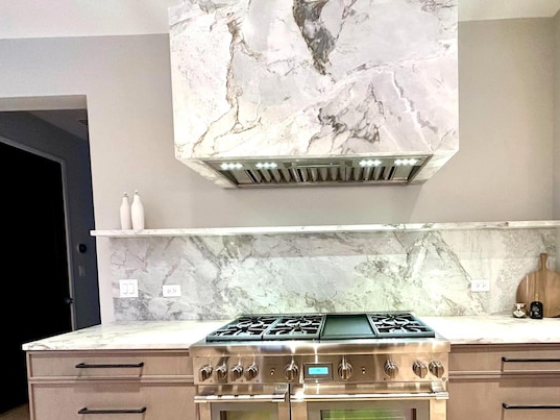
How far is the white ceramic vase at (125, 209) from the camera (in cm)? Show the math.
Opposite edges: (123, 193), (126, 230)
Real size ≈ 24.5 cm
Apparent size = sqrt((126 - 123)^2 + (230 - 193)^2) = 37 px
Focal length ≈ 340 px
Depth = focal length * real size / apparent size = 340 * 24.5 / 37 = 225.1 cm
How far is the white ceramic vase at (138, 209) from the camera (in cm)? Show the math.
Opposite edges: (136, 190), (138, 231)
Real size ≈ 26.5 cm
Apparent size = sqrt((138 - 136)^2 + (231 - 190)^2) = 41 px
Depth = focal length * real size / apparent size = 340 * 26.5 / 41 = 219.8 cm
